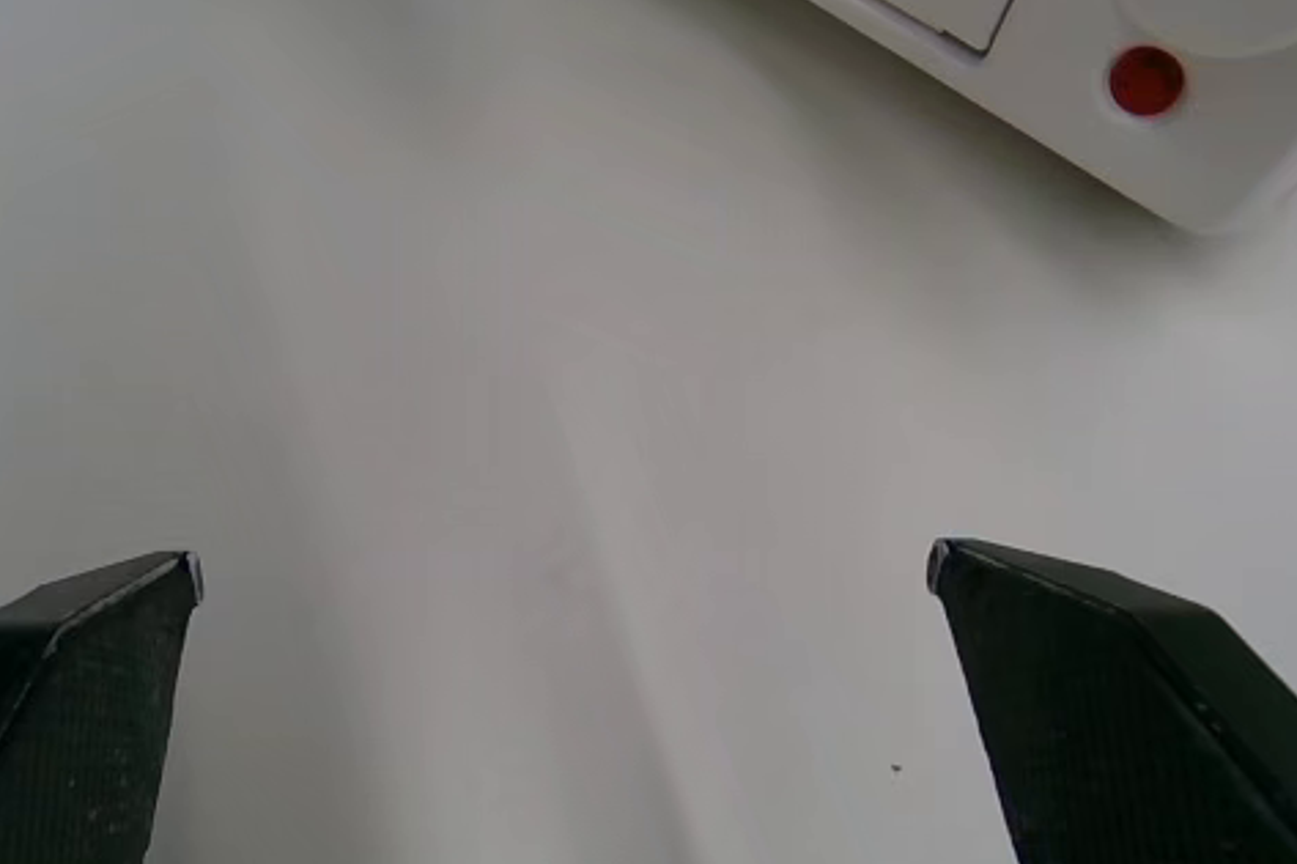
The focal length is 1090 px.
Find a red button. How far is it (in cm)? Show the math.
Position in the image: (1147, 80)
Endpoints: (1146, 48), (1146, 116)
Apparent span = 116 − 48 = 68 px
Physical span ≈ 1.1 cm
Depth = focal length × physical span / apparent span = 1090 × 1.1 / 68 = 17.6 cm
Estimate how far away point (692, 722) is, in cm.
17.5
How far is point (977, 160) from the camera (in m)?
0.226
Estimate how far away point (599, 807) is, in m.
0.170
